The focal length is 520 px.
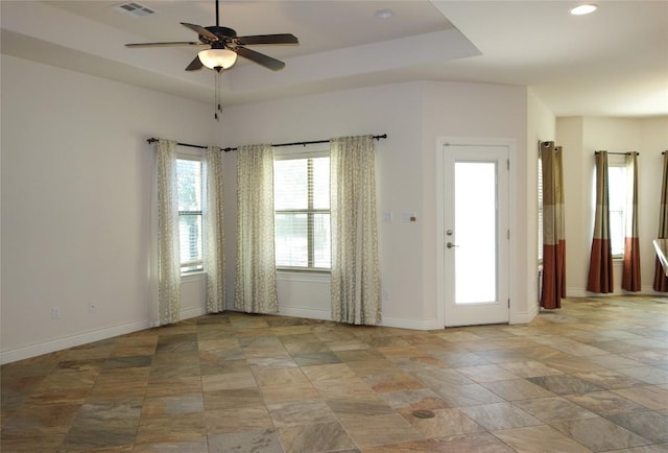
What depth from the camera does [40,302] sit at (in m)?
5.05

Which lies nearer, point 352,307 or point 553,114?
point 352,307

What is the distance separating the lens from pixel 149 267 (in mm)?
6176

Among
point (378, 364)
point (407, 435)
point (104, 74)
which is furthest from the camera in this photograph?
point (104, 74)

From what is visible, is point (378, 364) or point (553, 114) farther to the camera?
point (553, 114)

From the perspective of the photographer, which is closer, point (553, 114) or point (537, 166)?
point (537, 166)

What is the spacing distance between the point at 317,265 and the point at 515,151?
2769 mm

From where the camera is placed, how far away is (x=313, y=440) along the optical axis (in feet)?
10.4

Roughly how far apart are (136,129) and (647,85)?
6067 millimetres

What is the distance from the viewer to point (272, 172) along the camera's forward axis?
6.77 m

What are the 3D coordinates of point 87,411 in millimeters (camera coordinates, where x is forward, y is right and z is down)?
(3664, -1743, 1308)

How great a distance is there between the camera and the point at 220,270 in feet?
22.9

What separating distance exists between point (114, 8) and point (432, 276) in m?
4.17

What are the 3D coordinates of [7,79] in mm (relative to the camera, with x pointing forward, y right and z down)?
(4770, -2997, -1348)

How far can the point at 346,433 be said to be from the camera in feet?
10.7

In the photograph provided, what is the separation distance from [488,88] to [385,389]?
149 inches

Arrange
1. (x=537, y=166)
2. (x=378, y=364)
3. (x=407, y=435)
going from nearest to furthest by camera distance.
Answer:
(x=407, y=435) → (x=378, y=364) → (x=537, y=166)

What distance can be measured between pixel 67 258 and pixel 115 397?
198 cm

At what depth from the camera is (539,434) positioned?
3.21 meters

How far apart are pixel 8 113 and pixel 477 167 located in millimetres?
4867

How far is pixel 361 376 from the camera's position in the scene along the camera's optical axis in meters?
4.36

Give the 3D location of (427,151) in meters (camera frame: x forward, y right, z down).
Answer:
(5.89, 1.06, -0.85)

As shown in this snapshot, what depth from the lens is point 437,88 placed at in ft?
19.3
